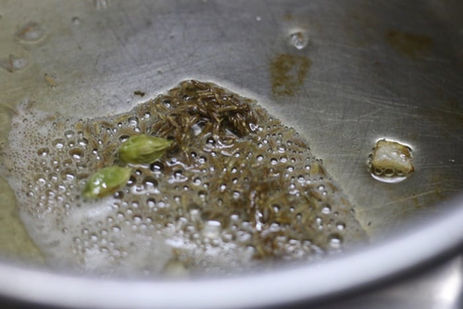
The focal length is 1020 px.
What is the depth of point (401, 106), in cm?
28.8
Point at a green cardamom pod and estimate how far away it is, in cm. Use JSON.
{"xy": [143, 149], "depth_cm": 26.5}
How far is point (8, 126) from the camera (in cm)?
27.7
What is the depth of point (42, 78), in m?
0.29
